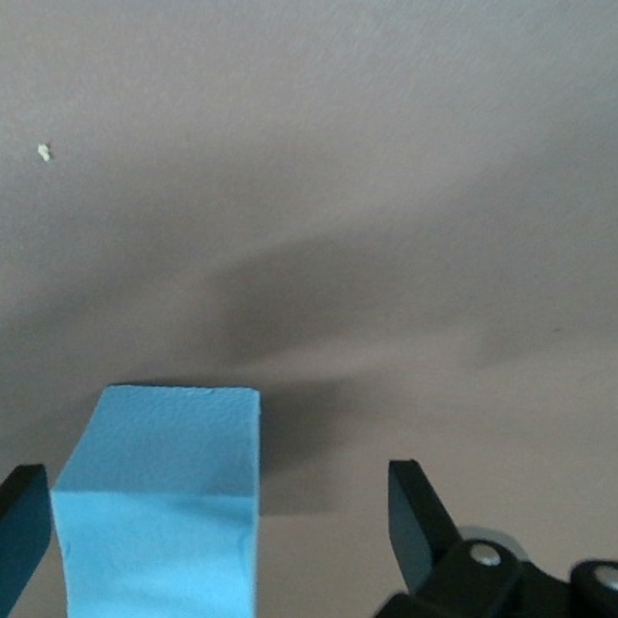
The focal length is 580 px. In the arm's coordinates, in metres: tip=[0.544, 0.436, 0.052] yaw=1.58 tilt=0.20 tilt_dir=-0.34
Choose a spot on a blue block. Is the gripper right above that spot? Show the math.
Blue block: at (155, 490)
Where the gripper would land: (220, 465)
Gap right in the image ≈ -0.017 m
Gap up in the image ≈ -0.002 m
Image right, in the arm's axes = (cos(yaw), sin(yaw)) = (cos(1.58), sin(1.58)) = (-0.009, 1.000)
Image up, in the arm's axes = (-sin(yaw), cos(yaw)) = (-1.000, -0.009)
Move = gap right * image right + gap up * image up = -0.017 * (-0.009, 1.000) + (-0.002) * (-1.000, -0.009) = (0.002, -0.017) m
Goal = tip + move = (0.544, 0.436) + (0.002, -0.017) = (0.546, 0.419) m
Distance to move = sqrt(0.002^2 + (-0.017)^2) = 0.017 m
Lined up (within 0.02 m)? 0.017 < 0.02, so yes
